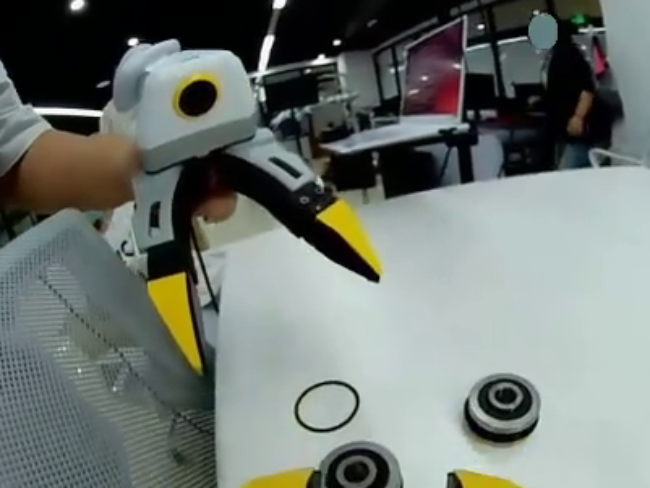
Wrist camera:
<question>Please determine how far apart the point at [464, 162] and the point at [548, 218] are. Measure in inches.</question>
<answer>15.1 in</answer>
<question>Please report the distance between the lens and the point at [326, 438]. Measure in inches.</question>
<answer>7.0 in</answer>
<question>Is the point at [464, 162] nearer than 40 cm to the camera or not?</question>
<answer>no</answer>
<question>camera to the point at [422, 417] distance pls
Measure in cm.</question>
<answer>17.7 cm</answer>
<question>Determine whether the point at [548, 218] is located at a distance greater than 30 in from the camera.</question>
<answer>no</answer>
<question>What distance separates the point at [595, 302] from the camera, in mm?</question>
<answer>228 mm</answer>
